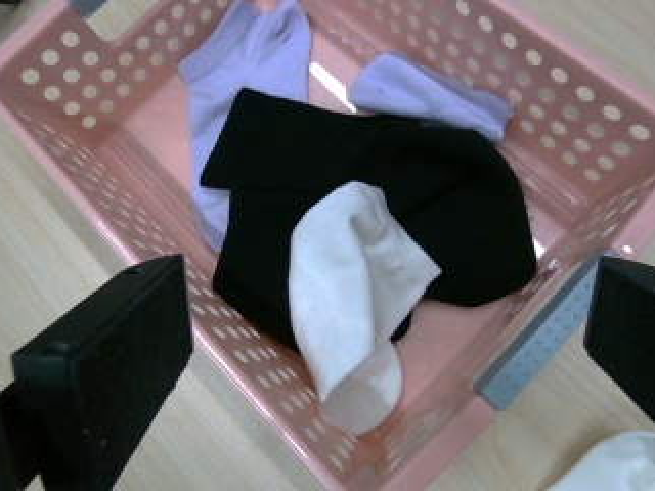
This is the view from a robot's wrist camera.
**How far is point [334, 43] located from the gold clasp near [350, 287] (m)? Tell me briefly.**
There isn't a gold clasp in this view.

